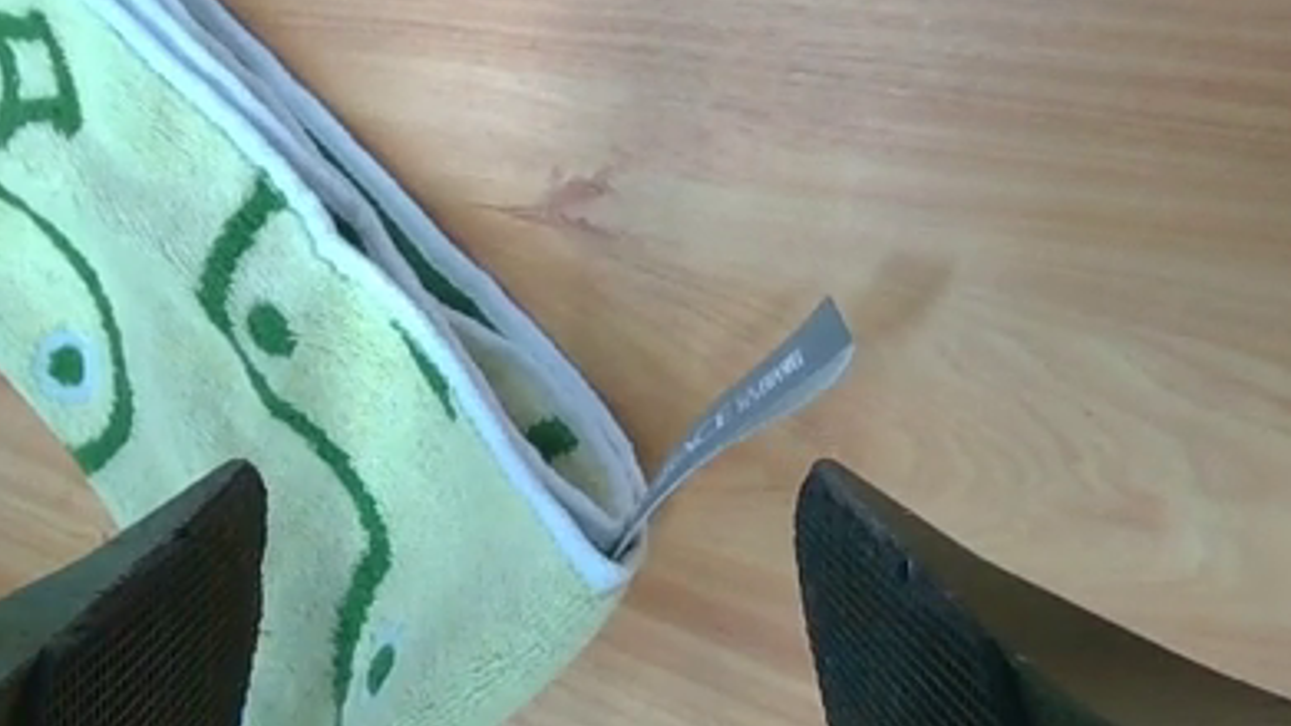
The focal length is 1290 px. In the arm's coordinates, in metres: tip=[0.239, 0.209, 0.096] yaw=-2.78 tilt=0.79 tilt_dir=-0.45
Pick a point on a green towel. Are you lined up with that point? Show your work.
Green towel: pixel (146, 222)
Going straight down, the gripper lands at: (824, 321)
Offset right in the image ≈ -0.154 m
Offset up in the image ≈ -0.001 m
Image right, in the arm's axes = (cos(yaw), sin(yaw)) = (cos(-2.78), sin(-2.78)) = (-0.935, -0.354)
Image up, in the arm's axes = (-sin(yaw), cos(yaw)) = (0.354, -0.935)
Move = offset right * image right + offset up * image up = -0.154 * (-0.935, -0.354) + (-0.001) * (0.354, -0.935) = (0.144, 0.055) m
New position = tip + move = (0.239, 0.209) + (0.144, 0.055) = (0.383, 0.264) m
Length of the move = sqrt(0.144^2 + 0.055^2) = 0.154 m
Lined up (within 0.02 m)? 0.154 >= 0.02, so no
